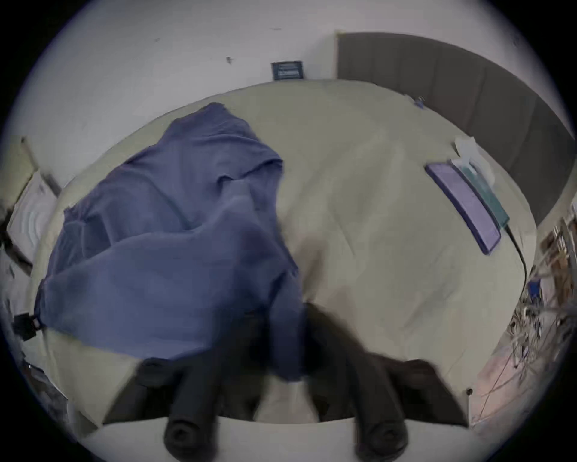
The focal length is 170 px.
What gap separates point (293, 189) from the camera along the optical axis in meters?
0.174

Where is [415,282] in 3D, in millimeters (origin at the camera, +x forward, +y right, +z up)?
(116, 109, -44)

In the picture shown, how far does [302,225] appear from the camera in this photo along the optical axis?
0.489ft

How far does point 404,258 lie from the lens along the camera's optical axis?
0.423 feet

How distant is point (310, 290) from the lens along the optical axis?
0.118 meters

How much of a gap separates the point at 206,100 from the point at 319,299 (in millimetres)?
906

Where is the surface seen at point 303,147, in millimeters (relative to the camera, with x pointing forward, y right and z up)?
(220, 21, 117)

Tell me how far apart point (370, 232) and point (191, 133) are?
12.86 inches

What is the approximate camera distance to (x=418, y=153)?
0.734 ft

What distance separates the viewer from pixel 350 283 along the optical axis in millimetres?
120

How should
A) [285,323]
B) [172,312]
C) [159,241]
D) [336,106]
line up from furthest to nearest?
[336,106]
[159,241]
[172,312]
[285,323]

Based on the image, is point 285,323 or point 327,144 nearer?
point 285,323

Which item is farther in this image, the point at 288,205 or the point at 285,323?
the point at 288,205

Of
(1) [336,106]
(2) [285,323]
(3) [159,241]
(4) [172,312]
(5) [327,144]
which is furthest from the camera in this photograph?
(1) [336,106]

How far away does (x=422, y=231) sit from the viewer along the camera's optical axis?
143mm

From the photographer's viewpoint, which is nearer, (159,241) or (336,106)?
(159,241)

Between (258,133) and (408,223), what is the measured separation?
257 millimetres

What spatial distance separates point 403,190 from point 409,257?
0.301 ft

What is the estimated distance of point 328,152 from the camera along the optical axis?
21.2 centimetres

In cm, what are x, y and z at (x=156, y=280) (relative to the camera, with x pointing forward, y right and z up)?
(12.4, -12.4, -4.6)

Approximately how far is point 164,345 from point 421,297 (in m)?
0.224

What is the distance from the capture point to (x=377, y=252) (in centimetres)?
13.3

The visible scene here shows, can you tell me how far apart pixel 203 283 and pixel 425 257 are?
0.201m
